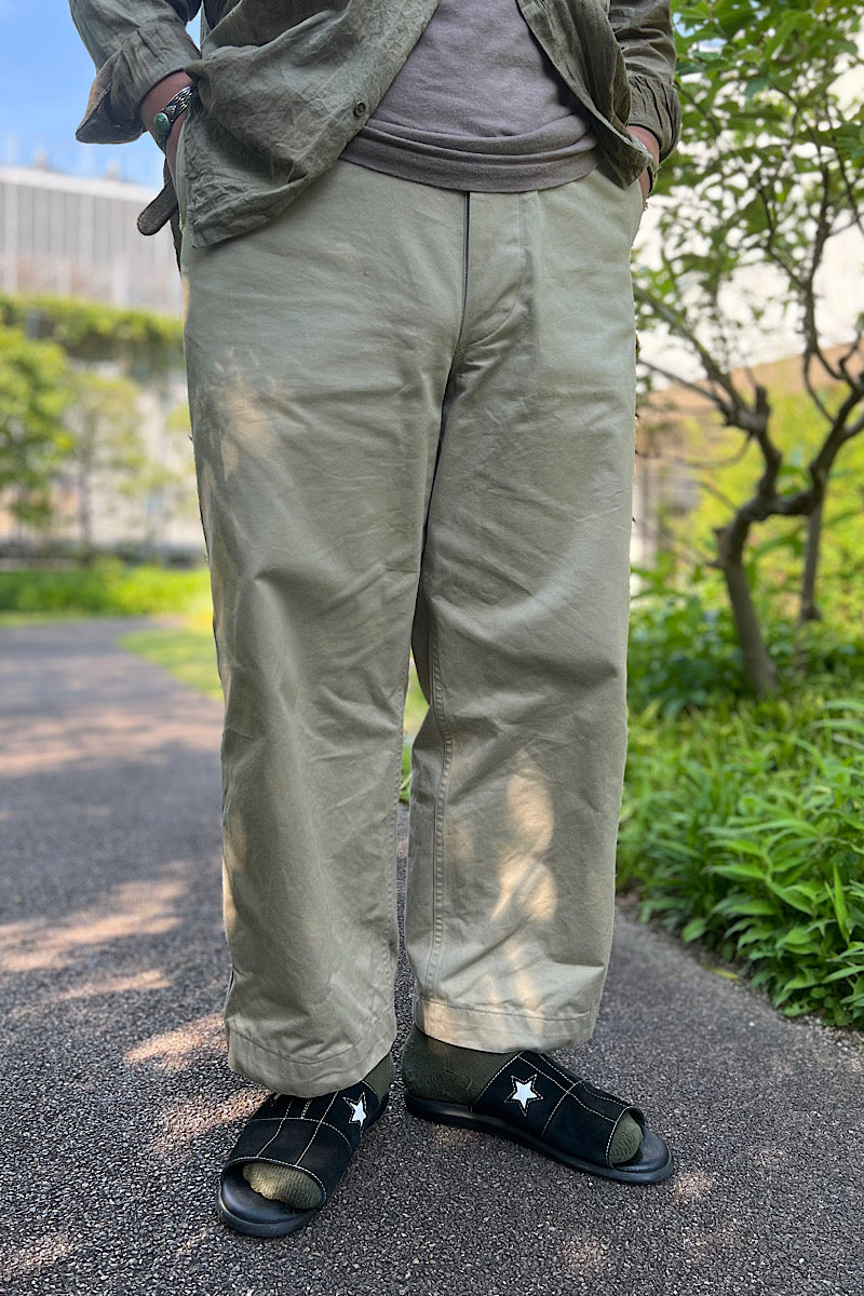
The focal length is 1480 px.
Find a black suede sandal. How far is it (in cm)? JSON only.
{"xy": [553, 1119], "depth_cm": 136.4}
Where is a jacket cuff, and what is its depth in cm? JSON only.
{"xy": [134, 80], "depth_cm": 131.8}
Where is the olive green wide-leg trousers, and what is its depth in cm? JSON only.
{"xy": [435, 544], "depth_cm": 135.6}
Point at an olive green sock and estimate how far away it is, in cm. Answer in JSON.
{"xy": [474, 1076], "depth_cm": 139.0}
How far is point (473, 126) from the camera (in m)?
1.287
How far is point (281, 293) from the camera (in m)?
1.270
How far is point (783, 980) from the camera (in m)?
1.813
